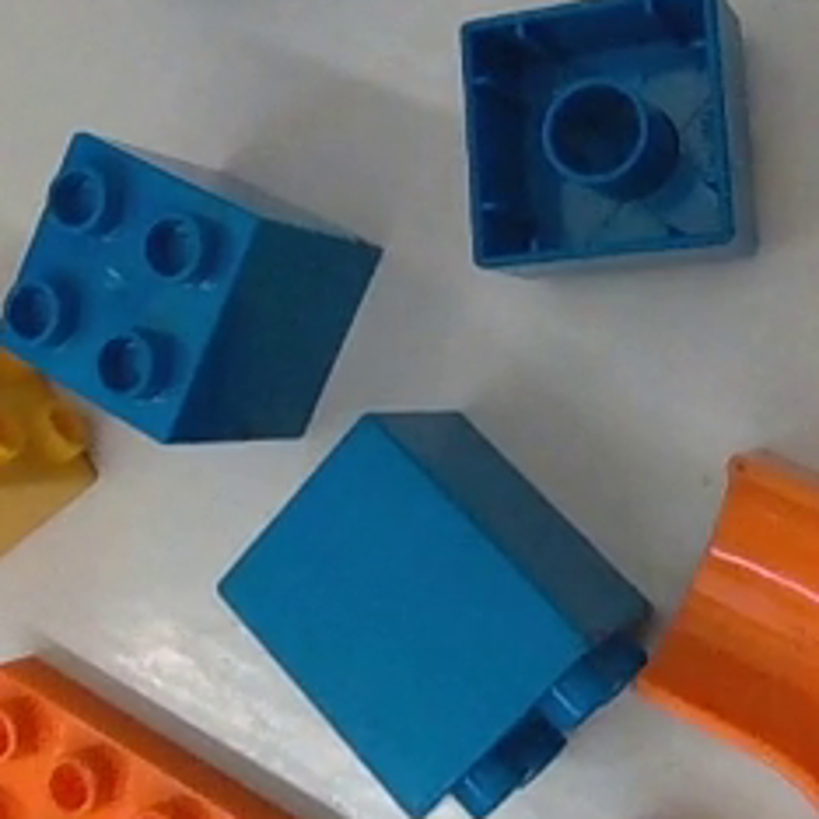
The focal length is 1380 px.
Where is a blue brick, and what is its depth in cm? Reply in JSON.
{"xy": [432, 607], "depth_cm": 16.3}
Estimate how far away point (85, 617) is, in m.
0.223
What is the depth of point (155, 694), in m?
0.216
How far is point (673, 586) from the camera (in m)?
0.181
